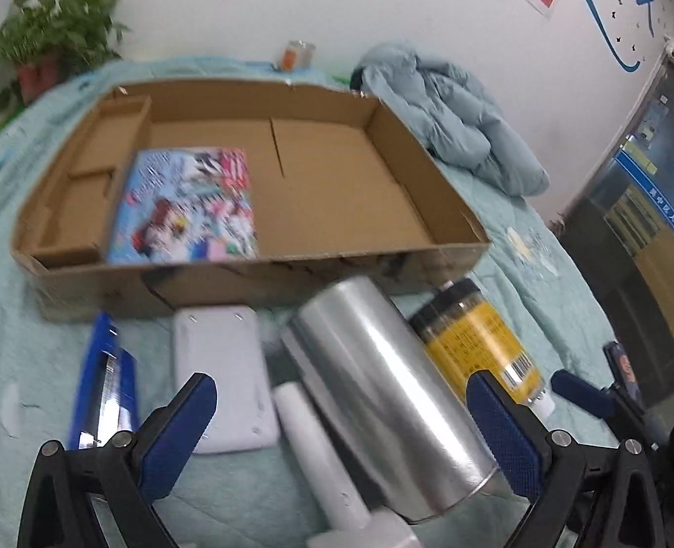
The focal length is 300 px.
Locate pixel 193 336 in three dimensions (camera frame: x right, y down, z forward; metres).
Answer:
(-0.103, 0.045, 0.197)

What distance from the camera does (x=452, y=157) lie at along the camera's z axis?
1.799 feet

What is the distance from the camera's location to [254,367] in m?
0.20

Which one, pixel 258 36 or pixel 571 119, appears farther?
pixel 571 119

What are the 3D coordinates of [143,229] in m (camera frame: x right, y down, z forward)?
(-0.164, -0.039, 0.217)

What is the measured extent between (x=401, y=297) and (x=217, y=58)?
0.80 metres

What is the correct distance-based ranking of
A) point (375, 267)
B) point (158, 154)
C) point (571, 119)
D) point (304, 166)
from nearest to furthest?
1. point (375, 267)
2. point (158, 154)
3. point (304, 166)
4. point (571, 119)

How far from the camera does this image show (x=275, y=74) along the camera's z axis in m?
0.69

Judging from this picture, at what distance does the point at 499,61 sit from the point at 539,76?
0.944ft

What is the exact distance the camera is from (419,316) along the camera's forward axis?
22.0cm

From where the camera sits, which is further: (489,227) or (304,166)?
(489,227)

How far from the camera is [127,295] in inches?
7.13

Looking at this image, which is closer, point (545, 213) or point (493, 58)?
point (493, 58)

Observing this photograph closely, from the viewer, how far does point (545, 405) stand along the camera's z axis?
0.580 feet

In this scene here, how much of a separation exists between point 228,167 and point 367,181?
7.72 inches

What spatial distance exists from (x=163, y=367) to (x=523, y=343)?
1.259ft

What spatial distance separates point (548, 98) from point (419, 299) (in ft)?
5.09

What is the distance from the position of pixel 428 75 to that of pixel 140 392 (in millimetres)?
688

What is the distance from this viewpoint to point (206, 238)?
234 millimetres

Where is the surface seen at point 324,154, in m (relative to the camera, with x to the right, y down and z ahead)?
(-0.019, -0.178, 0.425)

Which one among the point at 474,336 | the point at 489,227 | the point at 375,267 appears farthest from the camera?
the point at 489,227

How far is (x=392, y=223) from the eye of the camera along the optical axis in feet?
1.21

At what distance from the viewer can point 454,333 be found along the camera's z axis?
0.20 metres
